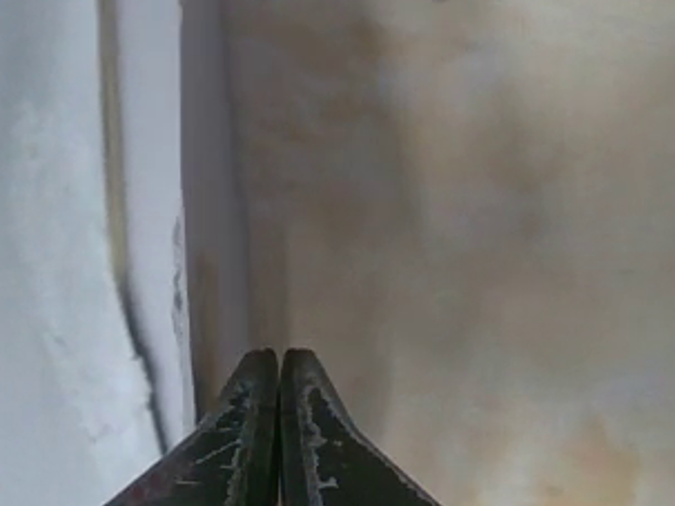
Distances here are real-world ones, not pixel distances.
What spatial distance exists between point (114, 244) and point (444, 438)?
7.1 cm

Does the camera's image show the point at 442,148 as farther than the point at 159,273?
No

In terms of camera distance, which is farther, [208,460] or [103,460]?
[103,460]

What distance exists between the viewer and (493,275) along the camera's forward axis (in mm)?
147

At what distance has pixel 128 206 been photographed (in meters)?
0.176

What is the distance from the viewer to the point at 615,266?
0.449 feet

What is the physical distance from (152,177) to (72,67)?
0.026 metres

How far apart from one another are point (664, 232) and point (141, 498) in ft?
0.263

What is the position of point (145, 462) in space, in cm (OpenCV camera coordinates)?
(-4.0, 4.4, 20.1)

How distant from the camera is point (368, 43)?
14.5 cm

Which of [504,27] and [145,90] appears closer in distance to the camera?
[504,27]

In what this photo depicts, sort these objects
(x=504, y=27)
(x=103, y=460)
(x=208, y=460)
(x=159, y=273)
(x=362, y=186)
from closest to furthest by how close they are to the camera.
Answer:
(x=208, y=460) < (x=504, y=27) < (x=362, y=186) < (x=159, y=273) < (x=103, y=460)

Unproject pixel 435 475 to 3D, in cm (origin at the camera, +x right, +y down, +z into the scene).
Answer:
(1.7, 3.8, 16.6)

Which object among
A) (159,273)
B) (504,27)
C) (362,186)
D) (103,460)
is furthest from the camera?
(103,460)

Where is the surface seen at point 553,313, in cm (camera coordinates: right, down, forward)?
(3.2, 0.9, 14.5)

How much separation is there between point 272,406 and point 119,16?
78mm

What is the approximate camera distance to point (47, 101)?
179 millimetres

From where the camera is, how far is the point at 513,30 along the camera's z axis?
133 mm

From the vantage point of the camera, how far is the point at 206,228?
16.4cm

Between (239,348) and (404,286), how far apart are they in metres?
0.035

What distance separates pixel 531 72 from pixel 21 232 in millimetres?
114

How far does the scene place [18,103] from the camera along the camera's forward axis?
0.603 ft

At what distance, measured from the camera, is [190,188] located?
6.37 inches
